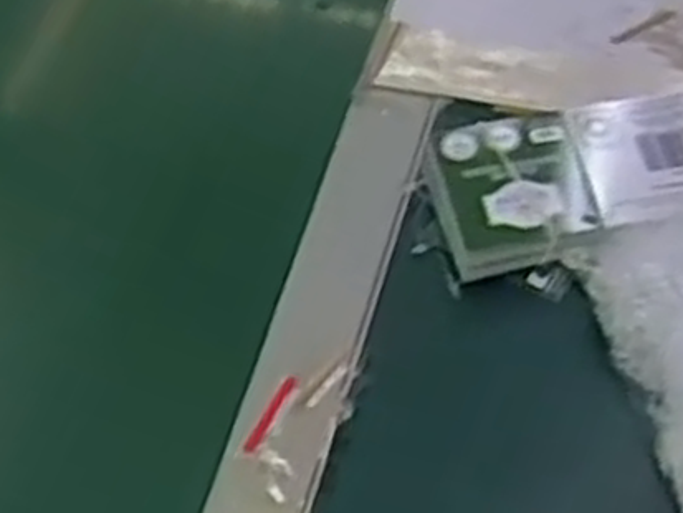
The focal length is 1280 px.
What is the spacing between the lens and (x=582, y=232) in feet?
1.82

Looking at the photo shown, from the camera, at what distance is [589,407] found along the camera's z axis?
1.736 ft

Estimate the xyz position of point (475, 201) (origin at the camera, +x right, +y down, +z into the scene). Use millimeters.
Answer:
(60, -25, 570)

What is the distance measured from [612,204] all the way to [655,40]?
0.397 feet

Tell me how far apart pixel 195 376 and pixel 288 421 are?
1.35 m

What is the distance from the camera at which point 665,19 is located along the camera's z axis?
0.64m

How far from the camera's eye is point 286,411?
1.823 feet

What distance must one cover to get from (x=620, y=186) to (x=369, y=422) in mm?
154

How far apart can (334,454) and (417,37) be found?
219 millimetres

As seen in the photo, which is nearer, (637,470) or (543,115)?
(637,470)

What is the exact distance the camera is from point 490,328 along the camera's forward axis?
0.56m

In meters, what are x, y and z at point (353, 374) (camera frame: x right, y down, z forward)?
(0.005, 0.051, 0.554)

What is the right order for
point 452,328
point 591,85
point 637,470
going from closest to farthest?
point 637,470 → point 452,328 → point 591,85

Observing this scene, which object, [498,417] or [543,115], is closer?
[498,417]

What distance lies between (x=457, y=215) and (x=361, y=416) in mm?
98

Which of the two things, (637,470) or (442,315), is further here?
(442,315)

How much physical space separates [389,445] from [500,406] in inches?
1.94

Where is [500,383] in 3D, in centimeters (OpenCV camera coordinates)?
(6.8, 5.4, 54.3)

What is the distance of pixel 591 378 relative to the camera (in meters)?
0.54

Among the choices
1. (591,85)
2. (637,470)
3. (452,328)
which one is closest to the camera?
(637,470)

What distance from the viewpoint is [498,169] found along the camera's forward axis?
57.7cm

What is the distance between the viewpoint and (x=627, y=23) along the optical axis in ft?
2.12

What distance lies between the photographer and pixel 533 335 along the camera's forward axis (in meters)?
0.56
